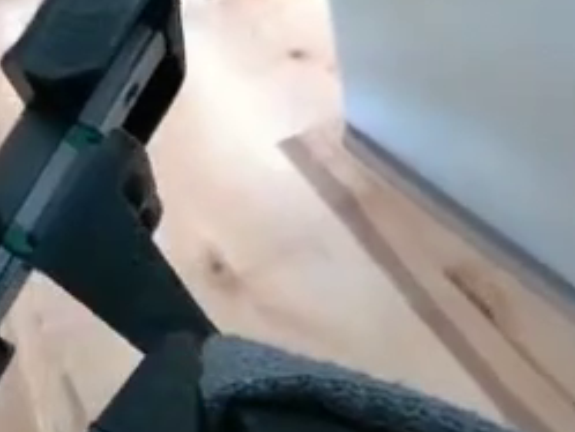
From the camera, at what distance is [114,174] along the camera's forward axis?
0.495 ft

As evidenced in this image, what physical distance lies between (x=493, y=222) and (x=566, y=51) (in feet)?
0.26

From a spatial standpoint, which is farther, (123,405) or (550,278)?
(550,278)

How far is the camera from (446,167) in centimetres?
29.6

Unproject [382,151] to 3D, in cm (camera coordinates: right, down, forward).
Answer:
(3.7, -2.7, 32.5)

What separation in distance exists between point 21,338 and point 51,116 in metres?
0.16

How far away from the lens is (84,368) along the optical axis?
26.6 cm

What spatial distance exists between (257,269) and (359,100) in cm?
8.9

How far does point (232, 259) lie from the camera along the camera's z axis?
295mm

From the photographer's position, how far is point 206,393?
8.6 centimetres

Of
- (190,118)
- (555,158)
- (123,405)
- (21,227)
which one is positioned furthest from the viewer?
(190,118)

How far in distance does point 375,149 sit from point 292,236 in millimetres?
57

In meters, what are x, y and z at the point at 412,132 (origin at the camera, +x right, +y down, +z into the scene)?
(0.046, -0.032, 0.306)

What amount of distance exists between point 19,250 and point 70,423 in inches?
4.92

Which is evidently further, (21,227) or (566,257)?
(566,257)

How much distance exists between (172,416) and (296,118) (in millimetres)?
282

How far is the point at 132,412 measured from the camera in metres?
0.08

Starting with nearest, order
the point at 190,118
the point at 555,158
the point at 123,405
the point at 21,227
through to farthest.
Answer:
the point at 123,405, the point at 21,227, the point at 555,158, the point at 190,118

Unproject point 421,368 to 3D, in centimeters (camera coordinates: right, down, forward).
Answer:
(4.1, 4.8, 24.9)

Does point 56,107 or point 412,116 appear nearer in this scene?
point 56,107

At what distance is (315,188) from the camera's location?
31.6 cm

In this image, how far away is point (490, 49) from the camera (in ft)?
0.81

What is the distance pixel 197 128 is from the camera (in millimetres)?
359
